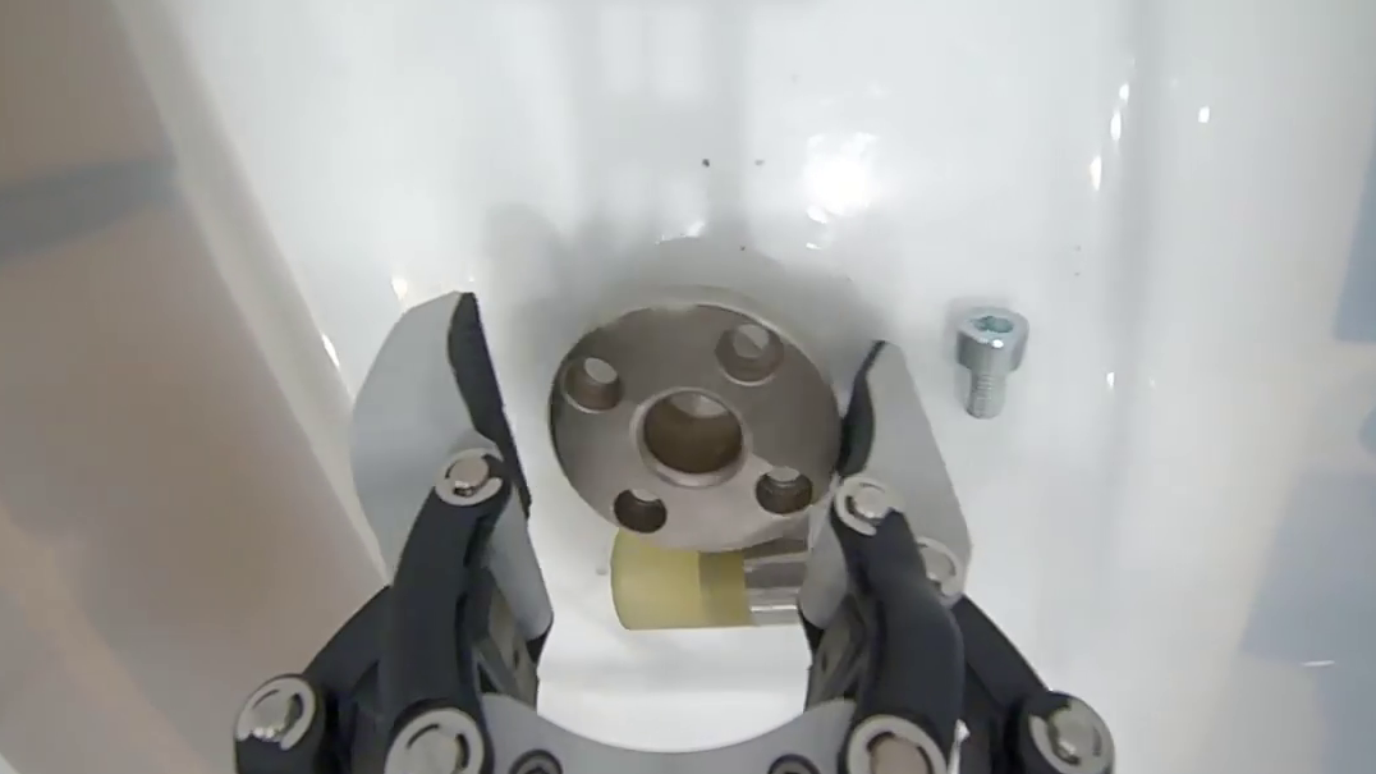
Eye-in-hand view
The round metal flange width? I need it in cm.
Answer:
About 5.6 cm, judging by the image.
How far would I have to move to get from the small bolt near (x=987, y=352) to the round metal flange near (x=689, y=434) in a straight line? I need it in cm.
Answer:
Looks like 5.9 cm.
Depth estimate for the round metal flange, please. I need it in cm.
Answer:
12.4 cm, roughly.
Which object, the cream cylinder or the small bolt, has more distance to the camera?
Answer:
The farther one is the cream cylinder.
